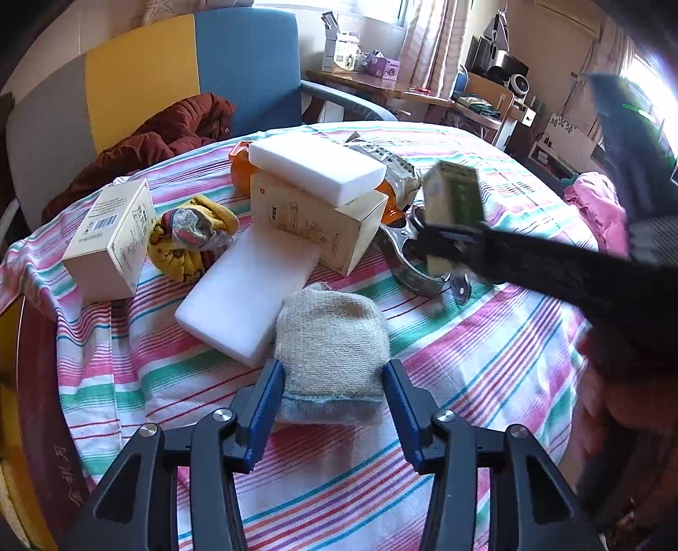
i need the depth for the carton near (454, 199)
The distance between the lens and the carton near (454, 199) is 14.1 cm.
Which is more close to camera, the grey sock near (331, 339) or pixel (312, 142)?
Of the grey sock near (331, 339) and pixel (312, 142), the camera is closer to the grey sock near (331, 339).
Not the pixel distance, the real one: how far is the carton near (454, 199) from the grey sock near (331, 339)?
The estimated distance from the grey sock near (331, 339) to the carton near (454, 199) is 11.1 cm.
